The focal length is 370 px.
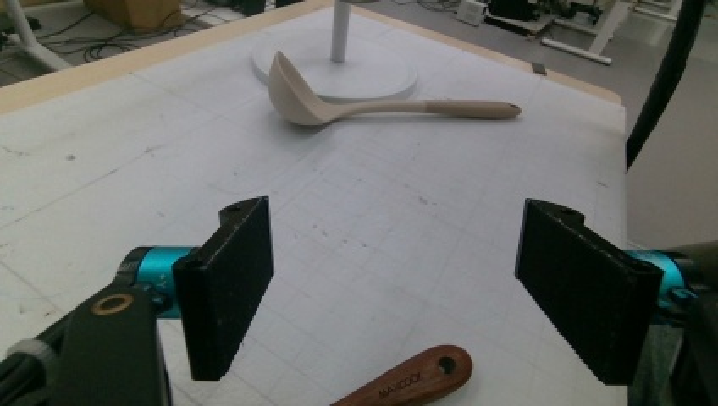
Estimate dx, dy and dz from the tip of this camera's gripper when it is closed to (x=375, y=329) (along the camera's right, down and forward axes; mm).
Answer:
(0, 68, 106)

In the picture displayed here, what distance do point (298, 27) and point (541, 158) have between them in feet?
1.286

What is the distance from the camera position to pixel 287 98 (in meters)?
0.319

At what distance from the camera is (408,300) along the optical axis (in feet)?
0.779

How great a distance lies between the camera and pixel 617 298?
0.069 meters

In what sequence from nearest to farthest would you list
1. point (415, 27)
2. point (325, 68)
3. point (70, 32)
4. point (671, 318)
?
1. point (671, 318)
2. point (325, 68)
3. point (415, 27)
4. point (70, 32)

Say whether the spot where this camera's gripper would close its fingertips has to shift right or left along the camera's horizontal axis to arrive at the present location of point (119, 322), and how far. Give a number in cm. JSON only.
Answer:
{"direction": "left", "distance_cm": 4.6}

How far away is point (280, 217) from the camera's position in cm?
27.4

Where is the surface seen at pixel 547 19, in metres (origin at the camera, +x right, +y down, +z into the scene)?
(1.507, -1.468, 2.914)

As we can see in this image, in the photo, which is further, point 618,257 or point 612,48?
point 612,48

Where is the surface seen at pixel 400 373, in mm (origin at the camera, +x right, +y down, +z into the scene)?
(22, 90, 193)

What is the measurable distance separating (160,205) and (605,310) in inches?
10.79

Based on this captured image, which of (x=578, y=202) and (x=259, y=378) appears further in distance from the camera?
(x=578, y=202)

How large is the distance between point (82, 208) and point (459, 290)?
267mm

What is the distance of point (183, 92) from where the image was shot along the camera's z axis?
0.381 m

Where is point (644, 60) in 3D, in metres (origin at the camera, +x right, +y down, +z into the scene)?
(2.202, -1.104, 2.815)

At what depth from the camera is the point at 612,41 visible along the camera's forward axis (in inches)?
121.28

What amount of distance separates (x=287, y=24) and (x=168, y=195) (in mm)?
392

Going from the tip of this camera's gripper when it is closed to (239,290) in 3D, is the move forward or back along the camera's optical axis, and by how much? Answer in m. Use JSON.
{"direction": "back", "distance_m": 0.035}

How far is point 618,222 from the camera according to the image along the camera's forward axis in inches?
12.83

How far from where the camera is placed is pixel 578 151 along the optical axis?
409 mm

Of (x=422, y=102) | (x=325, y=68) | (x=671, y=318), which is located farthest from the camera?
(x=325, y=68)

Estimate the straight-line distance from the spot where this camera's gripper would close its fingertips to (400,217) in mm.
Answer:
179

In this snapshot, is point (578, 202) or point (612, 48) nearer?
point (578, 202)

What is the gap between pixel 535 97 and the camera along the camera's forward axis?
0.498 m

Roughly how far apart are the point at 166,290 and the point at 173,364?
14.7cm

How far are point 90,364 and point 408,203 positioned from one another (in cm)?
26.9
